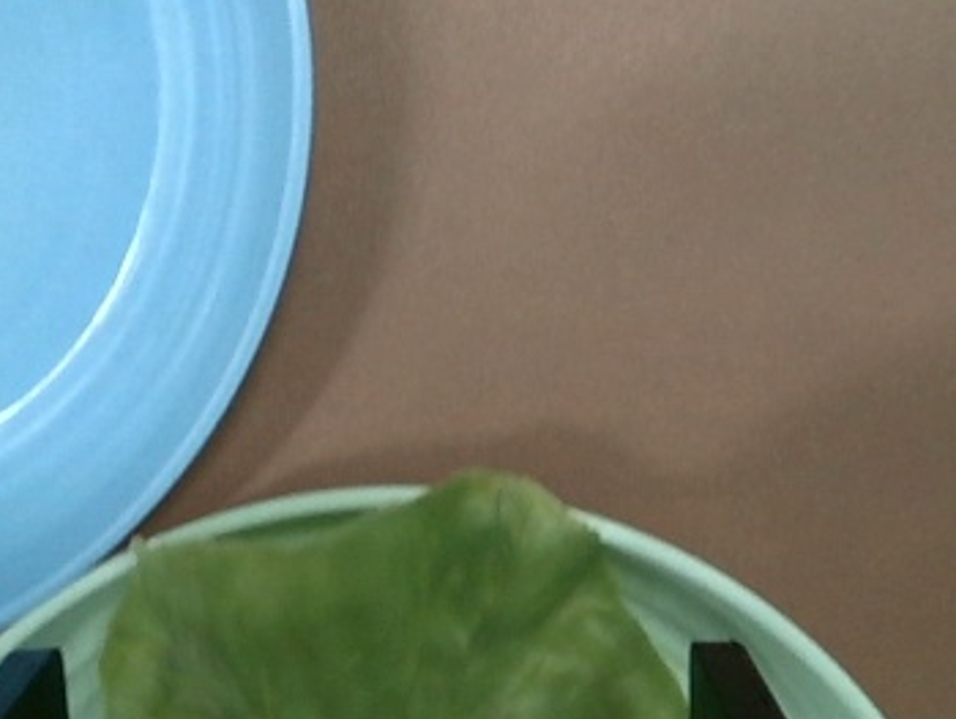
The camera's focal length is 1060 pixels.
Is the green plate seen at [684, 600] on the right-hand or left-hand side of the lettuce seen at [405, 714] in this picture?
right

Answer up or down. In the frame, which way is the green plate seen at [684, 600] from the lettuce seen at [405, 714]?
up

